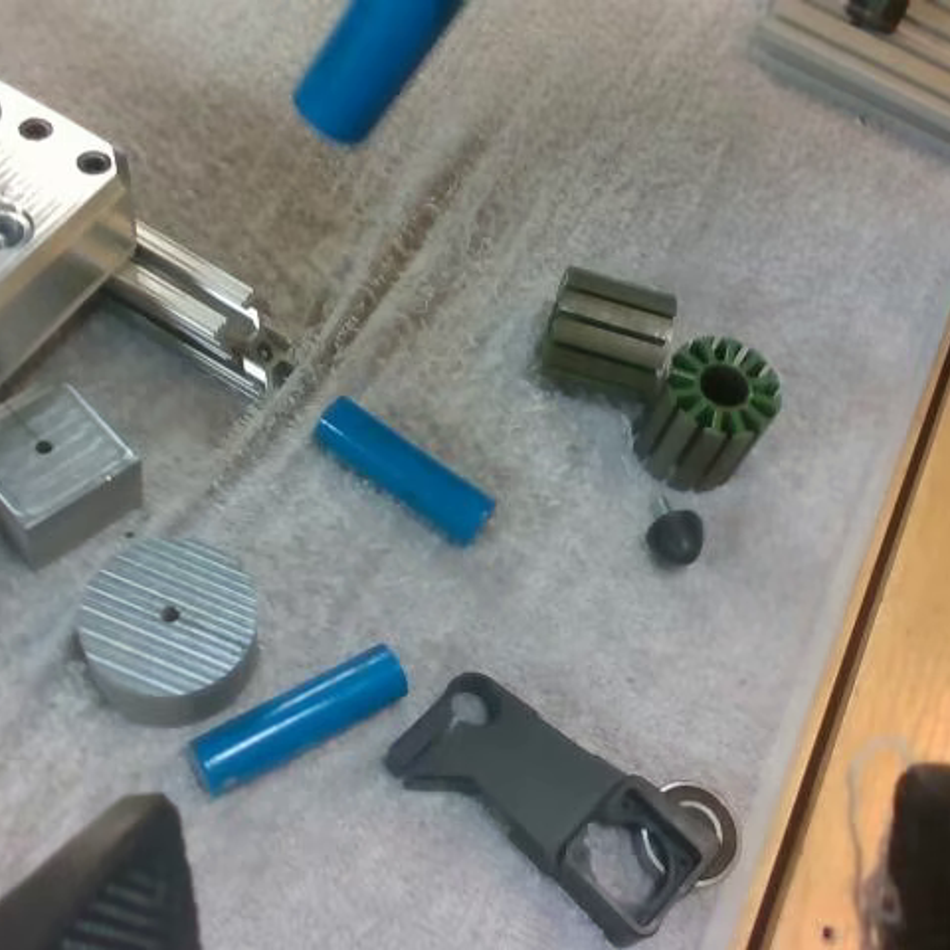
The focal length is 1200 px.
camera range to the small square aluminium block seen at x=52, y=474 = 35.7 cm.
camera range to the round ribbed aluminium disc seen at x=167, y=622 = 34.3 cm.
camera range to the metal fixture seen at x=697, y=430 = 40.0 cm.
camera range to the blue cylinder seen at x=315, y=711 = 35.2 cm.
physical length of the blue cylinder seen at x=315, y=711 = 6.5 cm.
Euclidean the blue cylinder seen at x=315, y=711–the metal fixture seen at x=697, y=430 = 15.5 cm.
